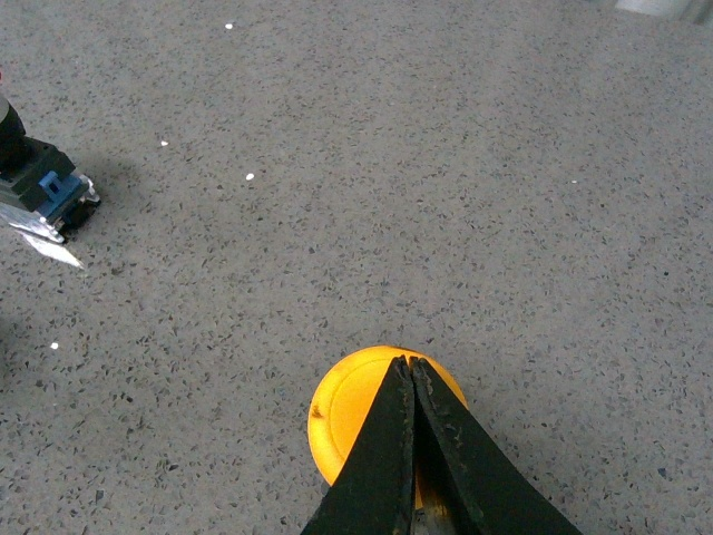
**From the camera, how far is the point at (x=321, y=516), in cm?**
6

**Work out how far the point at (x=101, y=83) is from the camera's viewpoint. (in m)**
0.28

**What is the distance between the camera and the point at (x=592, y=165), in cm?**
25

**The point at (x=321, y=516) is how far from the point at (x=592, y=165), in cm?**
25

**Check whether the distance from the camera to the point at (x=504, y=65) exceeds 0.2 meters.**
Yes

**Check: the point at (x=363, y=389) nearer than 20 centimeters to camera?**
Yes

